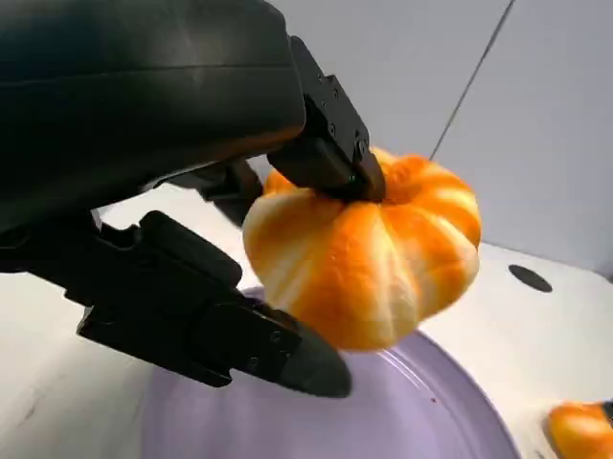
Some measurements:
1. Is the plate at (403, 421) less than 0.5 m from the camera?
Yep.
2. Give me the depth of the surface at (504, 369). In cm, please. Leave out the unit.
29.2
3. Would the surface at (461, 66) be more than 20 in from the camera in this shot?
Nope.
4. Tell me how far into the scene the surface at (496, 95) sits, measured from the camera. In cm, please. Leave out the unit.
38.1
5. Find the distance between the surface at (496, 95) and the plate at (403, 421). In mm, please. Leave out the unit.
328
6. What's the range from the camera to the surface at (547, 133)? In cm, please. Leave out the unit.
40.0
